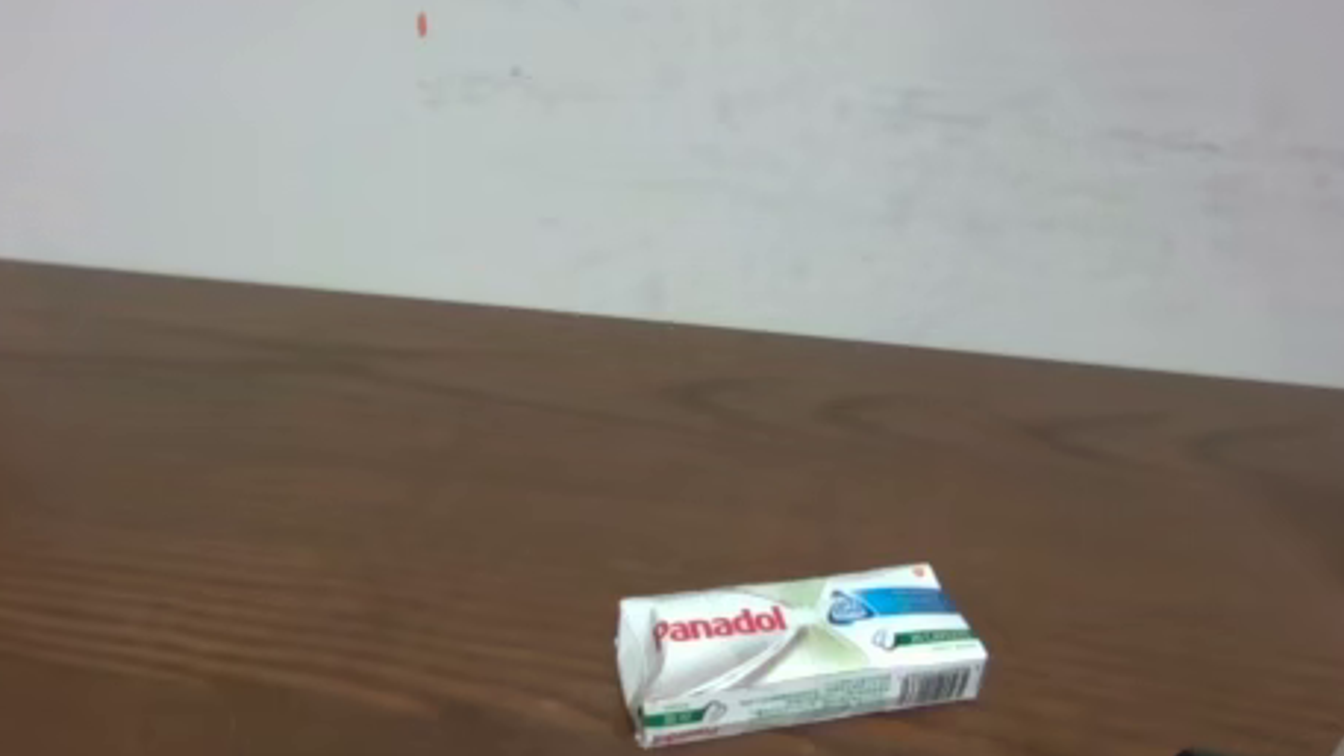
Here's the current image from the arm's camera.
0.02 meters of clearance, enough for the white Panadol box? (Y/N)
N
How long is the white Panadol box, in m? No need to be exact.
0.12 meters
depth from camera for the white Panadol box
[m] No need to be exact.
0.32 meters
